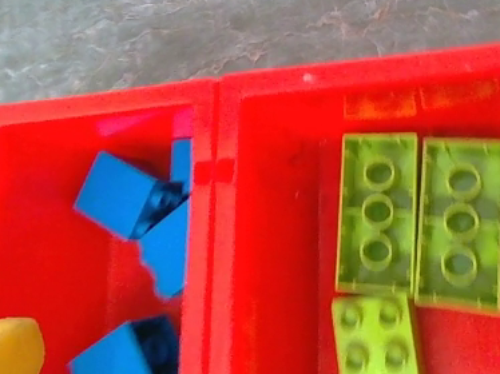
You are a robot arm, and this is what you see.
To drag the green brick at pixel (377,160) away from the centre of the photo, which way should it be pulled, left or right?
right

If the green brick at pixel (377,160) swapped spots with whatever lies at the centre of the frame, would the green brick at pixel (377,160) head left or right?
left

